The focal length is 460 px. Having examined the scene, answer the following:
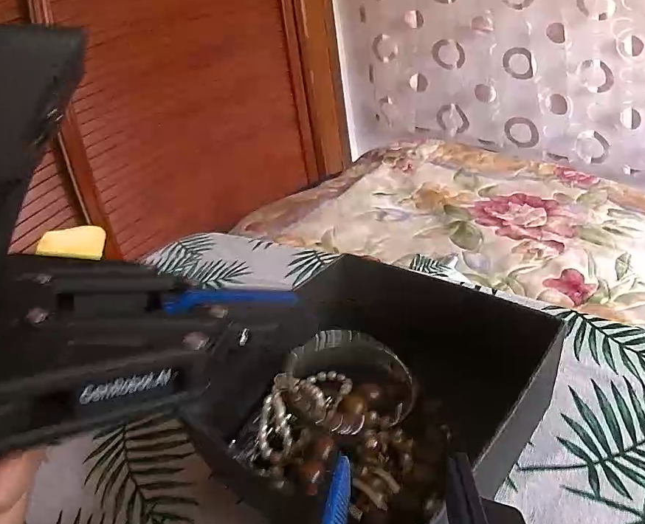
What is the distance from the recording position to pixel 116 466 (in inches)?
8.81

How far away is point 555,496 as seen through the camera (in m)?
0.156

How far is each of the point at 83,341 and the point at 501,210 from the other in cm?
104.0

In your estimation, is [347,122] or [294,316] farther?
[347,122]

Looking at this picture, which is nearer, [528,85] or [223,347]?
[223,347]

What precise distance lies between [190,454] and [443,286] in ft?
0.517

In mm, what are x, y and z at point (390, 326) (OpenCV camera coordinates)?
(36, 34, 236)

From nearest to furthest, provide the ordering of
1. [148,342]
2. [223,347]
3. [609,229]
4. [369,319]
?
[148,342] → [223,347] → [369,319] → [609,229]

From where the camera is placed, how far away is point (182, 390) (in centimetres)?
11.7

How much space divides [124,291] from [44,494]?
16.2cm

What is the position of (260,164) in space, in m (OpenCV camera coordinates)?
(-0.175, -0.270, 1.231)

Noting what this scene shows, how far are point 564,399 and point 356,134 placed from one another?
2.282 meters

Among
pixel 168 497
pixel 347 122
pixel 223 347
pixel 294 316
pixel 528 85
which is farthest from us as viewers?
pixel 347 122

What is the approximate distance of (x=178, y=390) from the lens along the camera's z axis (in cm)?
11.5

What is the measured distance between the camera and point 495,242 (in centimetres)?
88.5

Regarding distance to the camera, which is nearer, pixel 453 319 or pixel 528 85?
pixel 453 319

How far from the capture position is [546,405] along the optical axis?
18.8 cm

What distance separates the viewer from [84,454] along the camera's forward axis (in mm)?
235

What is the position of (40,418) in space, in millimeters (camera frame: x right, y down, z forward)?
(-67, 31, 87)

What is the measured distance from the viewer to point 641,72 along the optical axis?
54.08 inches

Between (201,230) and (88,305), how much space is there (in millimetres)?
983

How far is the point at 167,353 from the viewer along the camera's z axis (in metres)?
0.114

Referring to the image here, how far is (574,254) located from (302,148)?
2.778ft
